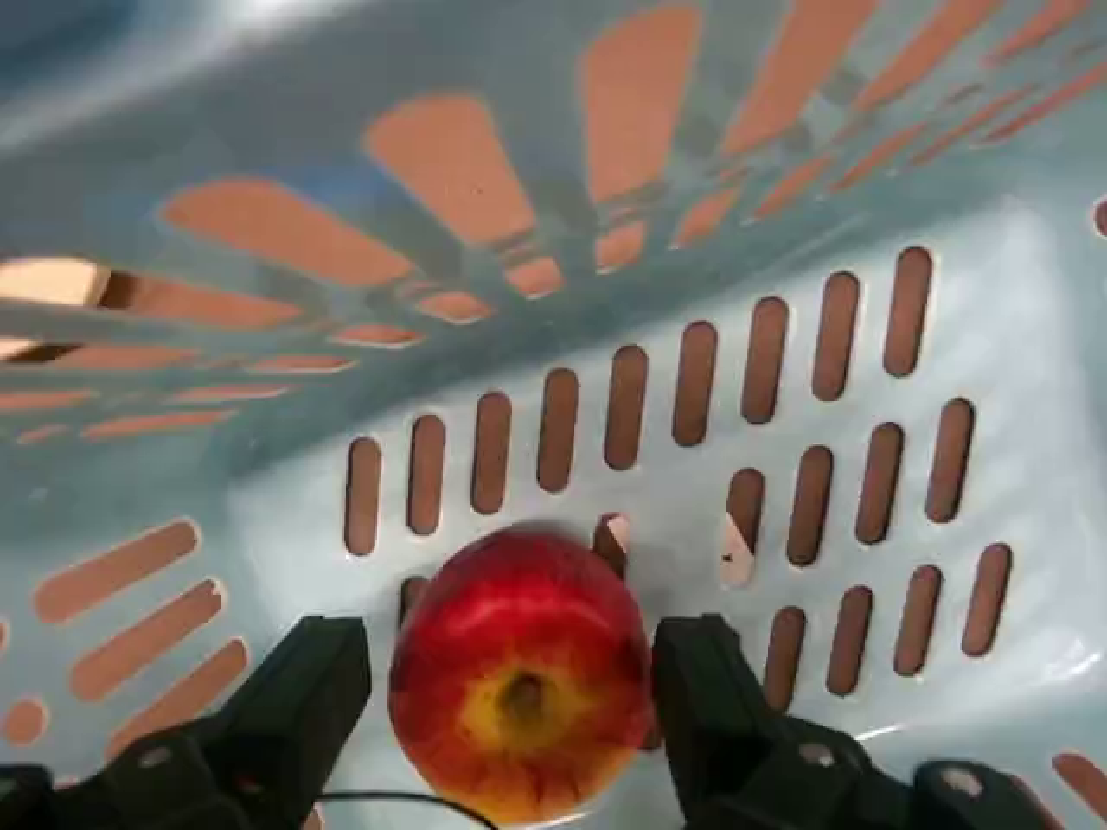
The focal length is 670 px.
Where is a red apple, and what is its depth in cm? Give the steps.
Position in the image: (521, 709)
Edges: (424, 776), (618, 581)
Apparent size = √((618 - 424)² + (776 - 581)²) = 275 px
Real size ≈ 6.5 cm
Distance = focal length × real size / apparent size = 670 × 6.5 / 275 = 15.8 cm
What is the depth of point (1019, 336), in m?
0.194
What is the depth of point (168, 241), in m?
0.062
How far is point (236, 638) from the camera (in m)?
0.196
